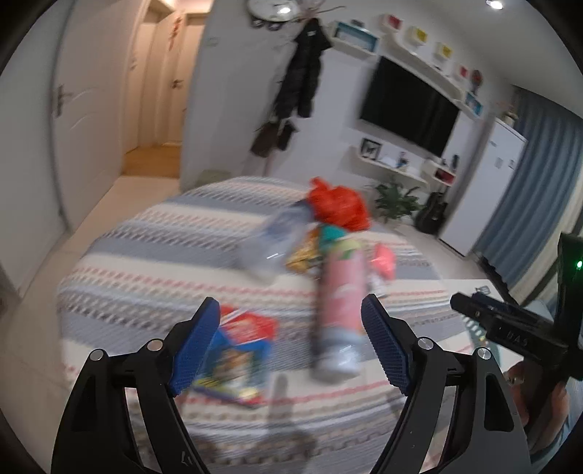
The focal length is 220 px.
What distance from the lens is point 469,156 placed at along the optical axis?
1.94 m

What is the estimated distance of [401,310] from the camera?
11.57 inches

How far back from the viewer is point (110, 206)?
1.35 m

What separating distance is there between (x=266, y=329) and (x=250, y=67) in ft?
5.67

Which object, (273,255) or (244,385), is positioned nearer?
(244,385)

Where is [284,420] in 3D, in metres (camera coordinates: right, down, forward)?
(-0.007, 0.156, 0.150)

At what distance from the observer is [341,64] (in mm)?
1305

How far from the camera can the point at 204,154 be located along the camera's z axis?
1.62 meters

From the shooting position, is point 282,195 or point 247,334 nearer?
point 247,334

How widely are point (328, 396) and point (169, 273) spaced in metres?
0.22

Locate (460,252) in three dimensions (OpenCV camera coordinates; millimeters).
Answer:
(2059, 129, 2175)

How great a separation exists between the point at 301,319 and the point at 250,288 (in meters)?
0.07

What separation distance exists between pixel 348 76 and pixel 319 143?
24.90 inches

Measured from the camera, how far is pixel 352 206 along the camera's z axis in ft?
1.27

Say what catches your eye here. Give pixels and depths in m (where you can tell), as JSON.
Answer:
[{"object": "pink spray can", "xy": [341, 310], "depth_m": 0.207}, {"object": "clear plastic bottle", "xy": [273, 241]}, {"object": "red plastic bag", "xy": [339, 206], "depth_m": 0.385}, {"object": "coat rack", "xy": [302, 84], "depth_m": 1.056}]

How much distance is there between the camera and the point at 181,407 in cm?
13.4

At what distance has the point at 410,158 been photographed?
1.90m

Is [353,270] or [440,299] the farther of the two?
[440,299]
